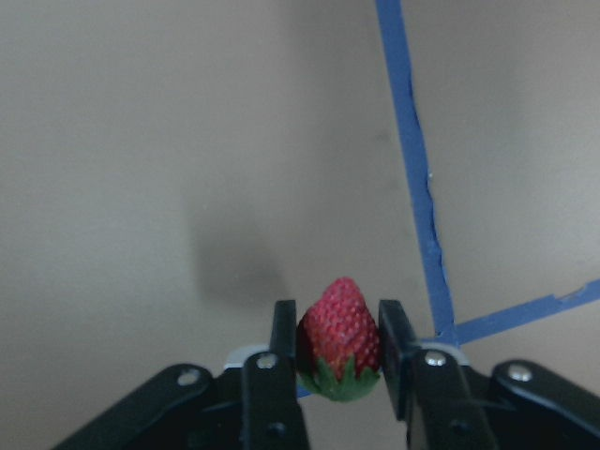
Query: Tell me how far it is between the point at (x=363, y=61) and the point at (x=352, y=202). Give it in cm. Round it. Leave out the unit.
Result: 5
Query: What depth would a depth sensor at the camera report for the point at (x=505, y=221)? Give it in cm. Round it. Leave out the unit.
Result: 19
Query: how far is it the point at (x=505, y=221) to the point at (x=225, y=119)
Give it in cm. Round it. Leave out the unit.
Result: 12
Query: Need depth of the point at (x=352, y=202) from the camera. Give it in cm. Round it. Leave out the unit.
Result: 17
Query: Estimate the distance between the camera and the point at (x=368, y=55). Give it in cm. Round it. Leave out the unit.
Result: 17
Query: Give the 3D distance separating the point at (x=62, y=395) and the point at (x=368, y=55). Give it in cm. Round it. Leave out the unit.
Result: 17
